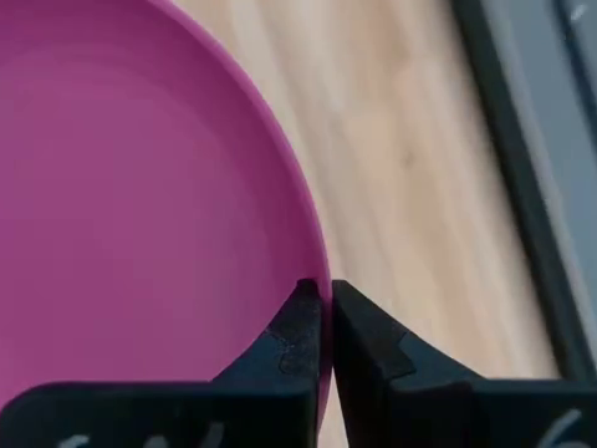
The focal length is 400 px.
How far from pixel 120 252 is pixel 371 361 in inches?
3.58

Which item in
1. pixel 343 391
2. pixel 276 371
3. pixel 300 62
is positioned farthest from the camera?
pixel 300 62

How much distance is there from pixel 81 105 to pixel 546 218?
0.303m

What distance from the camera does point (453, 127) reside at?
0.967ft

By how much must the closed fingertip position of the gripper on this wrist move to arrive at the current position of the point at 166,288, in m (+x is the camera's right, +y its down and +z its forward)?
(-0.049, 0.001, 0.016)

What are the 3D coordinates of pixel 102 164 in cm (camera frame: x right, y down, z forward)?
(-6.0, -1.8, 12.1)

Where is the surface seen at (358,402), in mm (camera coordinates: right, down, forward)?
(11, 33, 75)

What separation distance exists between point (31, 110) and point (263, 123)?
0.073 metres

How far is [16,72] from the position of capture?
12.0cm

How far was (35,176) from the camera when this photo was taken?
125 millimetres

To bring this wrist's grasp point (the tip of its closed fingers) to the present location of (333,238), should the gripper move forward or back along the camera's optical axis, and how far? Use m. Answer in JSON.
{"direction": "forward", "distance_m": 0.165}

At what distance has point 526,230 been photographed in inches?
11.93

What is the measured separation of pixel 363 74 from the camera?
28.3cm

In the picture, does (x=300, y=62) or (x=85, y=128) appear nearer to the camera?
(x=85, y=128)

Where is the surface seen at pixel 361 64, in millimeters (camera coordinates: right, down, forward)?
(44, -111, 282)

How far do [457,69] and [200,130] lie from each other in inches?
9.64

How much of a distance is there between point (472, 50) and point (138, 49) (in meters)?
0.260

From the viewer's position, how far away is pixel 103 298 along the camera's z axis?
12.8cm

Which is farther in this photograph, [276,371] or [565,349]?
[565,349]

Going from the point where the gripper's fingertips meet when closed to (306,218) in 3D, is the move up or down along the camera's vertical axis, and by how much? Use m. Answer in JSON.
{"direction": "up", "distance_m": 0.020}

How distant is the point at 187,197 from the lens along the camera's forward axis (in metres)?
0.121

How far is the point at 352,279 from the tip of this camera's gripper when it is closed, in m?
0.170

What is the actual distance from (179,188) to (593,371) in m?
0.336

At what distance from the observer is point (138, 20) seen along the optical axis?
0.114m

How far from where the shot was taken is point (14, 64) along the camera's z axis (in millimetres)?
120

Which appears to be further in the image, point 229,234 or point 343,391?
point 229,234

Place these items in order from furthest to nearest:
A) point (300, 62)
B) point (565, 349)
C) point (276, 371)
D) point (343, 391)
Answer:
point (565, 349), point (300, 62), point (343, 391), point (276, 371)
